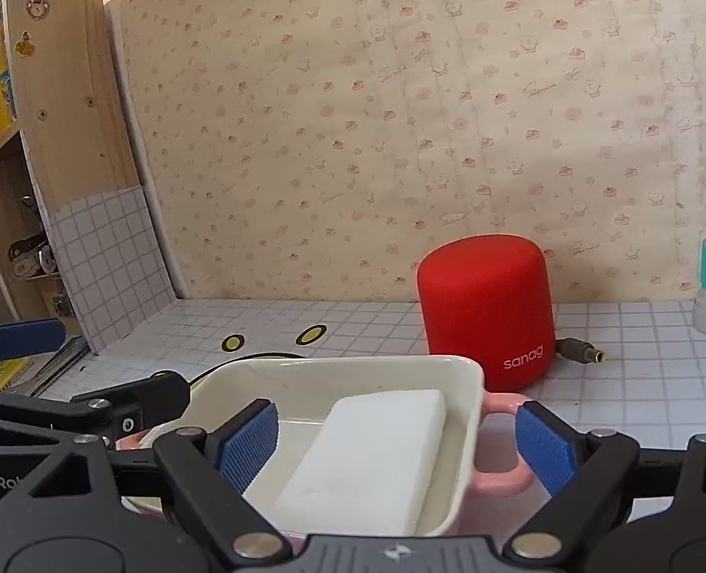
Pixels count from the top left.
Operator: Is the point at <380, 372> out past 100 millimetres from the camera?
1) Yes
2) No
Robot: 1
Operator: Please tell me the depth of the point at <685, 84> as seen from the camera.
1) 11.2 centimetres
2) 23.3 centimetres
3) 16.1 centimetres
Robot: 2
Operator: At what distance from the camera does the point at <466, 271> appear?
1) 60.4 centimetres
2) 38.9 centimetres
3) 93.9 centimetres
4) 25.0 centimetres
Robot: 4
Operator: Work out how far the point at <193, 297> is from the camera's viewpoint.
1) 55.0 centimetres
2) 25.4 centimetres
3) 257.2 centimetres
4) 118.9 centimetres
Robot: 1
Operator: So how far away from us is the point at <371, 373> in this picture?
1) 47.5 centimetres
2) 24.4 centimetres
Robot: 2
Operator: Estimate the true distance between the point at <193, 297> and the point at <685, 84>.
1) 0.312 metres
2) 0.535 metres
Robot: 2
